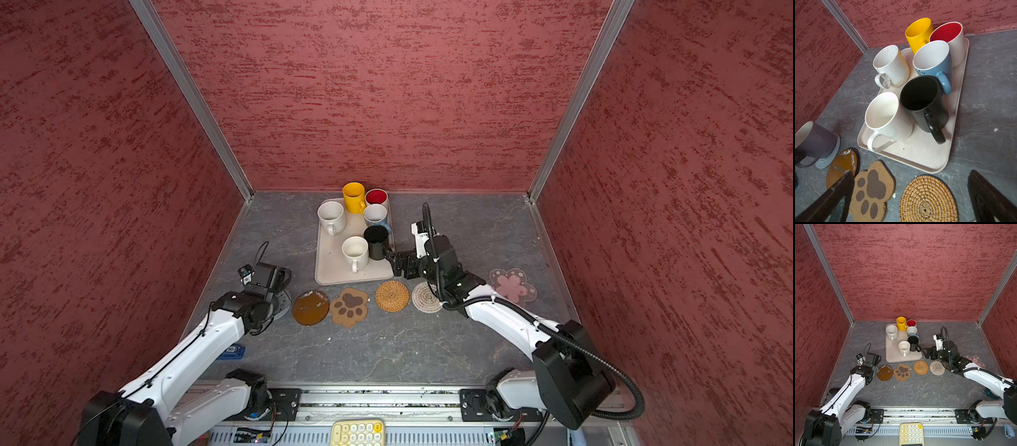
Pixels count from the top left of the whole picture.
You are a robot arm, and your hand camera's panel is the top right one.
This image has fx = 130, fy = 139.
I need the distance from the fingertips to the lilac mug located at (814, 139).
0.37 m
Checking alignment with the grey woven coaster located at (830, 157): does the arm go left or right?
left
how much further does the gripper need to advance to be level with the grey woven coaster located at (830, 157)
0.23 m
